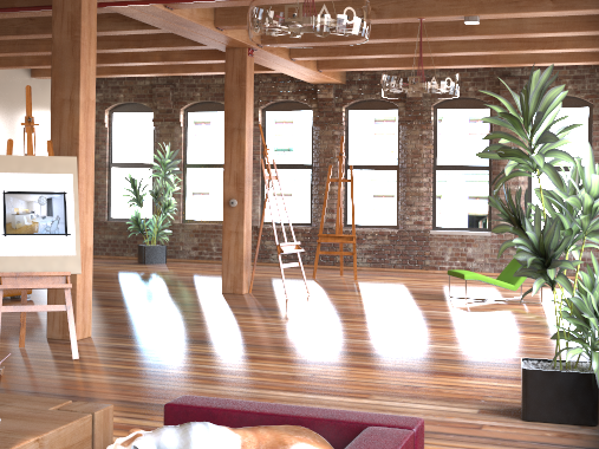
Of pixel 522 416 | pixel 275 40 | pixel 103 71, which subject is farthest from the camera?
pixel 103 71

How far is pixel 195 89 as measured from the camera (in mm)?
18316

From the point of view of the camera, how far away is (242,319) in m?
10.6

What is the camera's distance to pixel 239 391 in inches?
273

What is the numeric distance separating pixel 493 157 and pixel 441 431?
163cm

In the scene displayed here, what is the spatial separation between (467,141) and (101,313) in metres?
8.37

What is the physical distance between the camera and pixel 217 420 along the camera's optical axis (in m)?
3.55

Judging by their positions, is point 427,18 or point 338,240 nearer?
point 427,18

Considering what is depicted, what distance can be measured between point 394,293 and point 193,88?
21.1 ft

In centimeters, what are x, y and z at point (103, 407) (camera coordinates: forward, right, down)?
(372, -70, 65)

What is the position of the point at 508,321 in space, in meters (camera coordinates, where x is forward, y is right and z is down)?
(11.08, 2.13, 0.99)

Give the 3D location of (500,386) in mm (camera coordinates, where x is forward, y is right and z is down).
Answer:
(7420, 1363, 1108)

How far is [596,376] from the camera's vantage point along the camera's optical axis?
20.4 feet

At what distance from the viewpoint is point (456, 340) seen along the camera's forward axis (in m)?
9.60

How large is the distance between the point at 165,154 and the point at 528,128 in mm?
12763

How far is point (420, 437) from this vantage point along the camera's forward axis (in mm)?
3442

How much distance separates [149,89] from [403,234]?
5203 mm

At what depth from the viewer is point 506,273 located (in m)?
13.3

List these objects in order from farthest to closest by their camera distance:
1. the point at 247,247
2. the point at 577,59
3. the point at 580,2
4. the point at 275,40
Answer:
the point at 577,59 > the point at 247,247 > the point at 580,2 > the point at 275,40

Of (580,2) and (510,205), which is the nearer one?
(510,205)

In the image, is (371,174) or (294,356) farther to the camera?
(371,174)

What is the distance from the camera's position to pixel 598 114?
54.2 ft

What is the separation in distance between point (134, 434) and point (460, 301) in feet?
32.9
